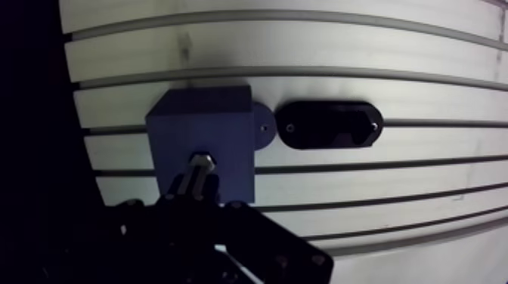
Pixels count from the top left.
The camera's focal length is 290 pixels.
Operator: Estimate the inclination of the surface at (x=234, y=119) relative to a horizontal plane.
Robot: 4 deg
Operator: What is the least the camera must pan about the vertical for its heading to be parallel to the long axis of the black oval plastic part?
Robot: 80 deg
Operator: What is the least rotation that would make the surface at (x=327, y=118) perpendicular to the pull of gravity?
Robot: 72 deg
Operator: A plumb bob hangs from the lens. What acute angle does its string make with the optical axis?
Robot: 25 deg
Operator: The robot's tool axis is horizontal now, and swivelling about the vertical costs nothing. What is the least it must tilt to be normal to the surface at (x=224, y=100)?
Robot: 0 deg
